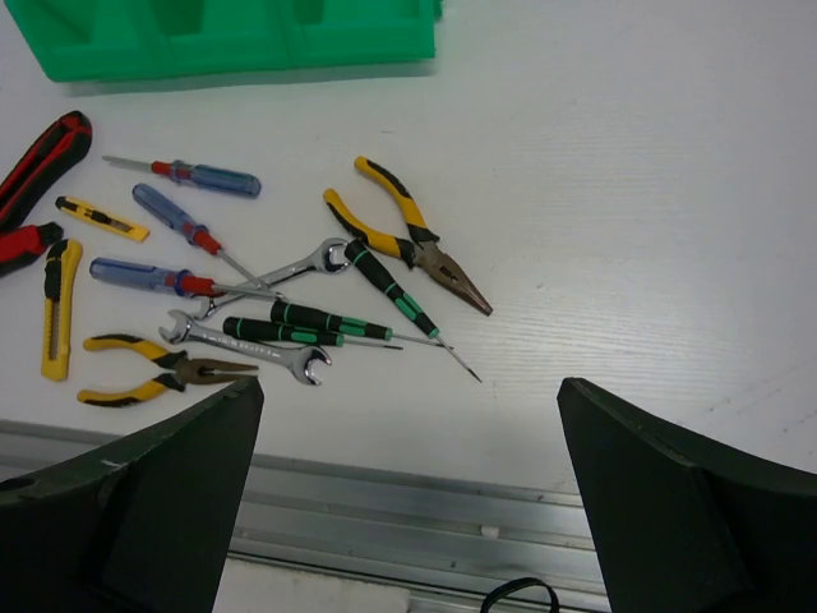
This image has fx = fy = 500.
1. Which would survive longer if the image were gradually cropped from the right: the blue screwdriver seen at (217,179) or the yellow box cutter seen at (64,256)?
The yellow box cutter
2. If each object's y is its pixel distance from the top edge of the image, which is farther from zero, the dark screwdriver seen at (375,273) or the blue screwdriver seen at (217,179)?
The dark screwdriver
3. Suppose a check flags an error unless the yellow box cutter sits left of the gripper from the camera's view. Would the check pass?
Yes
